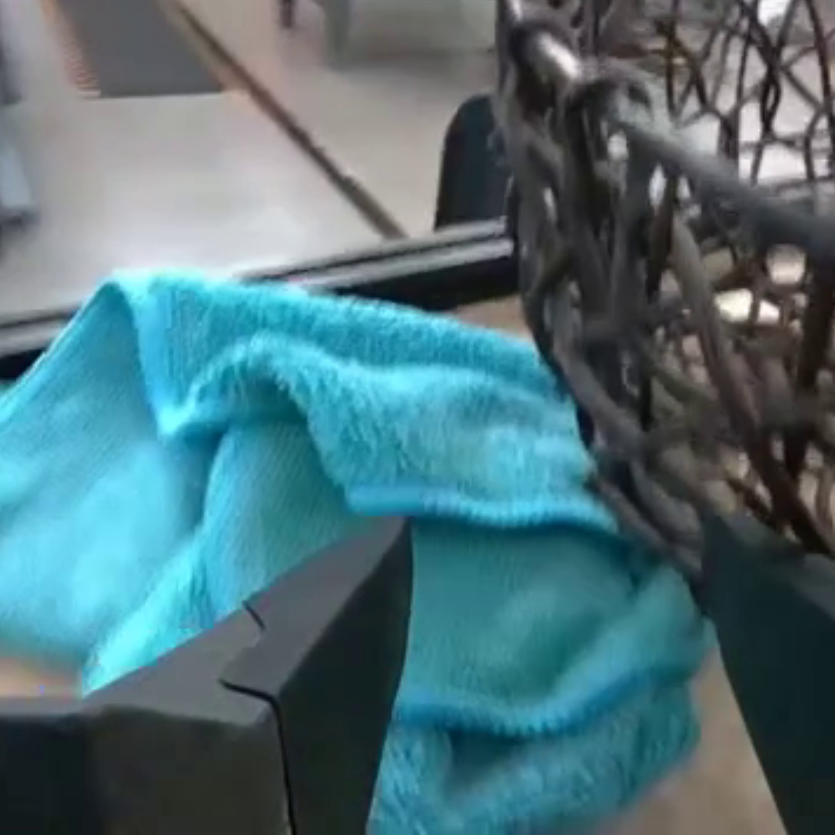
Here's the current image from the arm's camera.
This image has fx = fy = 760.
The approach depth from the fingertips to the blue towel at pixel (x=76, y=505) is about 6 cm.
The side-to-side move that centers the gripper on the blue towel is 11 cm left.
